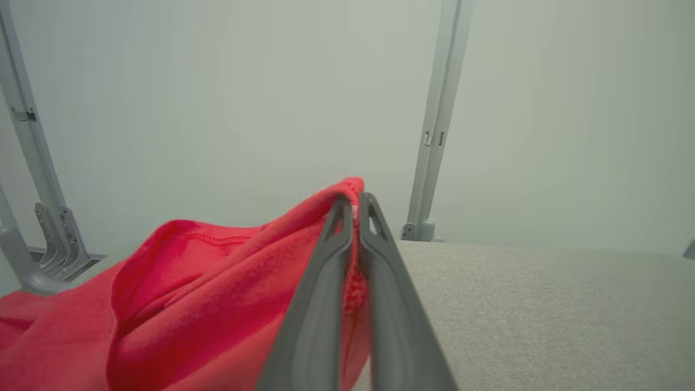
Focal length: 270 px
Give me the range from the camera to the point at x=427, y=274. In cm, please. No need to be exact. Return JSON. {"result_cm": 36}
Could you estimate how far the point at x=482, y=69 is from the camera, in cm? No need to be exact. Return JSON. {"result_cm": 62}
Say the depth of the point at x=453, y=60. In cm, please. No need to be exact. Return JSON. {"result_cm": 61}
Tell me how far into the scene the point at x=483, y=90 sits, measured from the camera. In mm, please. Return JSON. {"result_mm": 638}
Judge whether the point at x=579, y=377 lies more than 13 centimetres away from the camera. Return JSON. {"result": true}
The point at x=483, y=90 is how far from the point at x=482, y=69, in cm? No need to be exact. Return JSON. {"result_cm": 5}
